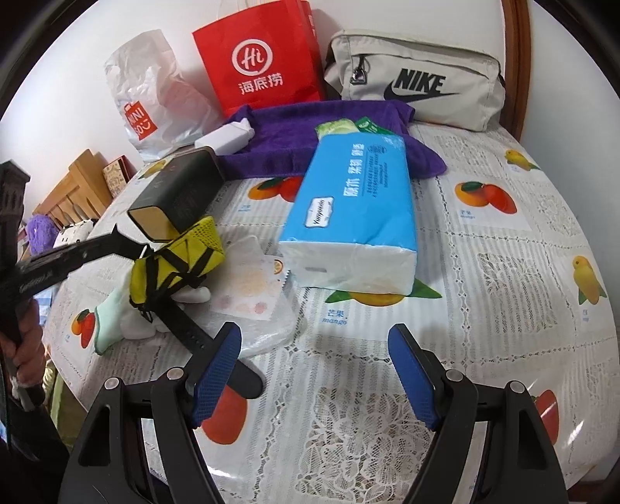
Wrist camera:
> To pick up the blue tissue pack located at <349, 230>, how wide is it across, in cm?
Just about 8.3 cm.
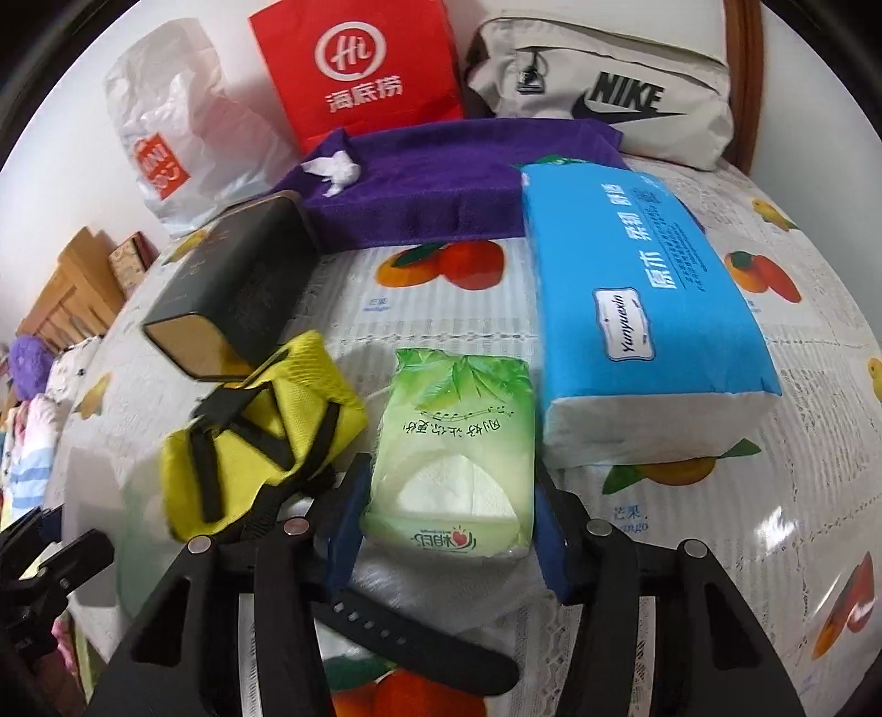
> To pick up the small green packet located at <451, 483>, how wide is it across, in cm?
Just about 5.0 cm.
